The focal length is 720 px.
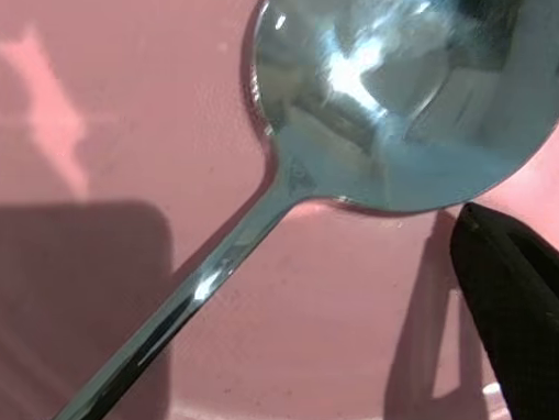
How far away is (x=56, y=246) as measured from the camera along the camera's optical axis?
0.127 metres

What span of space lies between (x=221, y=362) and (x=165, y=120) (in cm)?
4.5

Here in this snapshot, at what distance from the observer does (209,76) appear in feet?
0.430

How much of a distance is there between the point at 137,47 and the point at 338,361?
2.64 inches

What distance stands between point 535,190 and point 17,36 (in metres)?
0.095

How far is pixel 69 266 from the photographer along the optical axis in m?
0.127

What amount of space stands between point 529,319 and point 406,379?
37 millimetres

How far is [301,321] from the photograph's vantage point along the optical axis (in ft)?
0.430

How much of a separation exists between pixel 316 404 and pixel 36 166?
0.067 m

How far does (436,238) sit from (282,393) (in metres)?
0.038

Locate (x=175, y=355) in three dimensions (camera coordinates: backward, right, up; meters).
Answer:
(-0.128, -0.019, -0.026)

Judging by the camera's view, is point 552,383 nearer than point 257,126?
Yes

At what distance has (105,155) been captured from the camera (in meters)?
0.129

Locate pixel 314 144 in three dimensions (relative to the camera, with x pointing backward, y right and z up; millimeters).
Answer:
(-128, 5, 11)

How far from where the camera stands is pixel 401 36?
0.419ft

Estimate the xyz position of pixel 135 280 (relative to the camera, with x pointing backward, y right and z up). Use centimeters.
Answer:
(-12.8, -2.6, -1.3)

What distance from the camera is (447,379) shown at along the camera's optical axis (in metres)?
0.133

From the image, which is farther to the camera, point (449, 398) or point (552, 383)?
point (449, 398)

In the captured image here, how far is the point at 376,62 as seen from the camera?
0.420ft

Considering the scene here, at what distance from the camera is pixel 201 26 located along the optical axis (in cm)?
13.1
